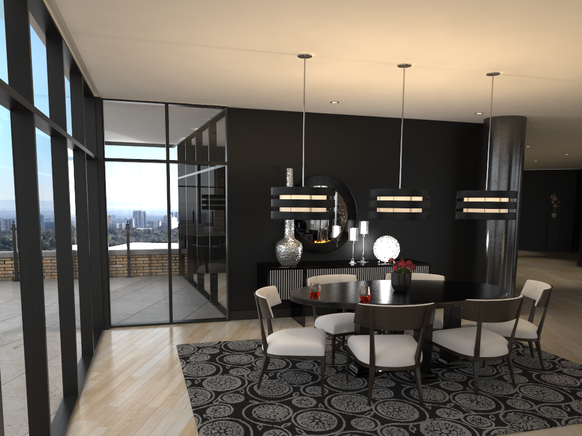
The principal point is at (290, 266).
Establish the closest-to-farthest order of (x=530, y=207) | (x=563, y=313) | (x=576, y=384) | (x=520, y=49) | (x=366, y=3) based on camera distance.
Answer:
1. (x=366, y=3)
2. (x=520, y=49)
3. (x=576, y=384)
4. (x=563, y=313)
5. (x=530, y=207)

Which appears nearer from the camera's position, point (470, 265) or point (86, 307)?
point (86, 307)

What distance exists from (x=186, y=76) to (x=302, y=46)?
4.81ft

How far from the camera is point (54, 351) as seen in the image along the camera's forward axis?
334 cm

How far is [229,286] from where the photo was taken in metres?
6.57

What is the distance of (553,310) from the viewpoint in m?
7.43

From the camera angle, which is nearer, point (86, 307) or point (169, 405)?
point (169, 405)

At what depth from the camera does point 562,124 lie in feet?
24.3

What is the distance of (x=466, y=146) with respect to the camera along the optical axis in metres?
7.31

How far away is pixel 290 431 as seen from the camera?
3382 millimetres

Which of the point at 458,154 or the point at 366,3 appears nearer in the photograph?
the point at 366,3

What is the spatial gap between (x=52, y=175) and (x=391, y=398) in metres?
2.99

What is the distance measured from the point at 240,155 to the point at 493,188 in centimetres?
347

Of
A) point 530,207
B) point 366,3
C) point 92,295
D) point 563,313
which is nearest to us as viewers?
point 366,3

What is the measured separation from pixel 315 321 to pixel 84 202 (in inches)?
99.0

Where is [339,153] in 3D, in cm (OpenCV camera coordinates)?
(65, -152, 677)

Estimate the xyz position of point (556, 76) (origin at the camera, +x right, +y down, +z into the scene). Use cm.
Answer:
(247, -176, 466)

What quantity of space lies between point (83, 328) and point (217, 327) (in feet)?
6.06

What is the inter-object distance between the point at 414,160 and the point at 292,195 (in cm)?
372

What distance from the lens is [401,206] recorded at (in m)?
4.20

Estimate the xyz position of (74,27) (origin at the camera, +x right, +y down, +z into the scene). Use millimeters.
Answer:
(-1489, -1644, 3454)

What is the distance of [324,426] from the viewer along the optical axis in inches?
137

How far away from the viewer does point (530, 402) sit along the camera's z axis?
3.93 m
